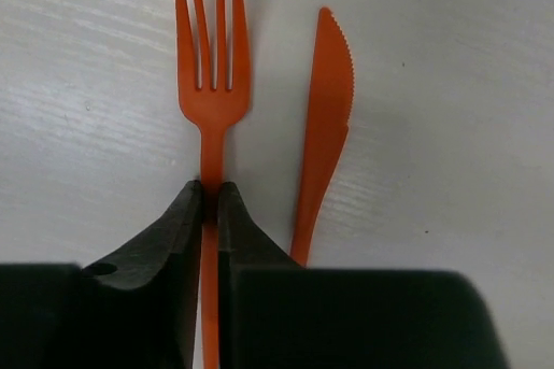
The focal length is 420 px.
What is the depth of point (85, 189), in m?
0.152
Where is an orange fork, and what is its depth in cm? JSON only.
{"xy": [213, 87], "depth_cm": 13.3}
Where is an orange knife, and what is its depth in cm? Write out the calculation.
Position in the image: (326, 119)
Opposite edges: (305, 135), (344, 140)
Apparent size = sqrt((344 - 305)^2 + (140 - 135)^2) = 39 px
Actual size: about 1.3 cm
Distance from the camera = focal length * actual size / apparent size = 420 * 1.3 / 39 = 14.0 cm
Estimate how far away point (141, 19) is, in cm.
12.8
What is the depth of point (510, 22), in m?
0.121
